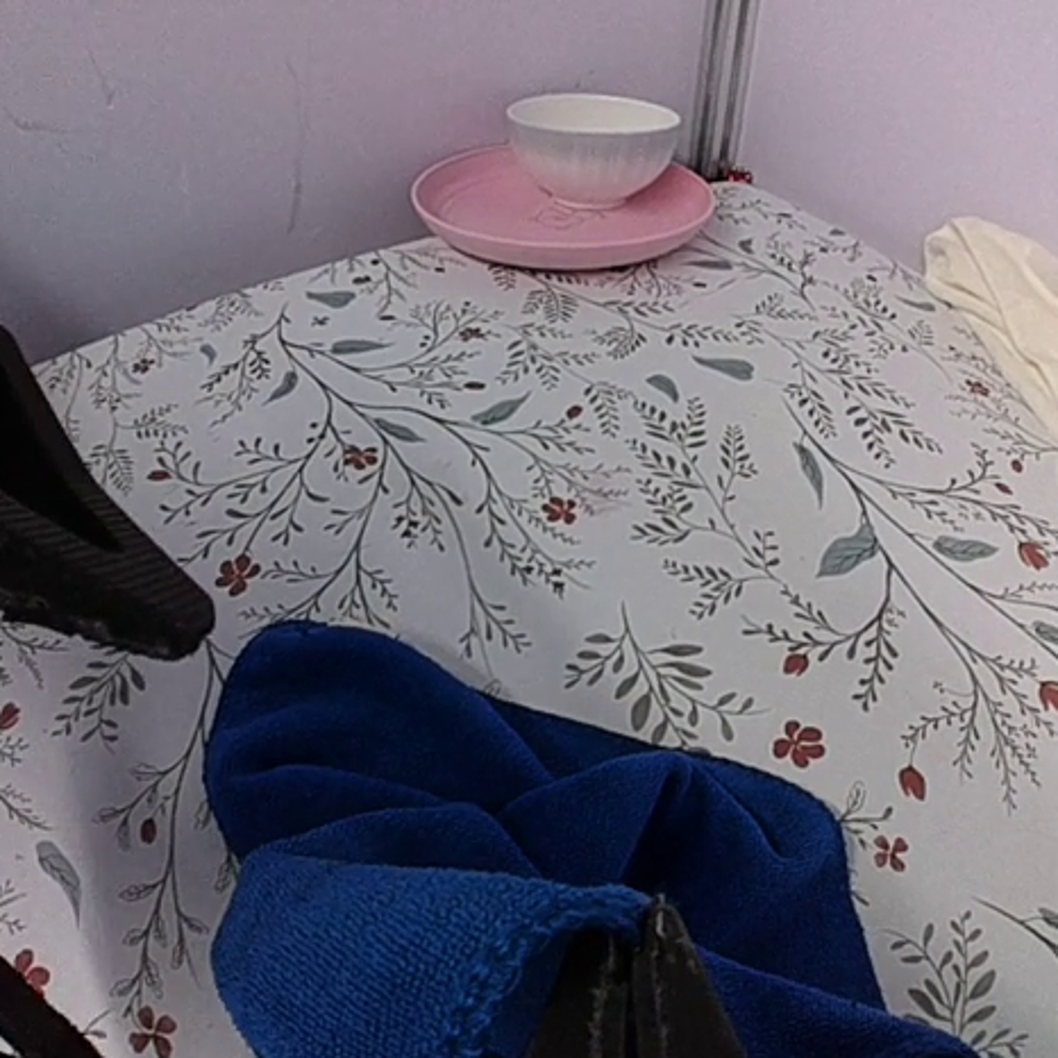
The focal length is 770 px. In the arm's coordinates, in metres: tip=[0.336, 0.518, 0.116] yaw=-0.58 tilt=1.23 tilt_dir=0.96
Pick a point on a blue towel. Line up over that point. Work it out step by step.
Blue towel: pixel (425, 829)
Going straight down, the gripper lands at: (599, 1043)
Error right in the image ≈ -0.043 m
Error up in the image ≈ 0.046 m
Image right, in the arm's axes = (cos(yaw), sin(yaw)) = (cos(-0.58), sin(-0.58)) = (0.836, -0.548)
Image up, in the arm's axes = (-sin(yaw), cos(yaw)) = (0.548, 0.836)
Move = error right * image right + error up * image up = -0.043 * (0.836, -0.548) + 0.046 * (0.548, 0.836) = (-0.011, 0.062) m
Target = tip + move = (0.336, 0.518) + (-0.011, 0.062) = (0.325, 0.580) m
Distance to move = sqrt((-0.011)^2 + 0.062^2) = 0.063 m
Lined up before the move (within 0.02 m)? 0.063 >= 0.02, so no
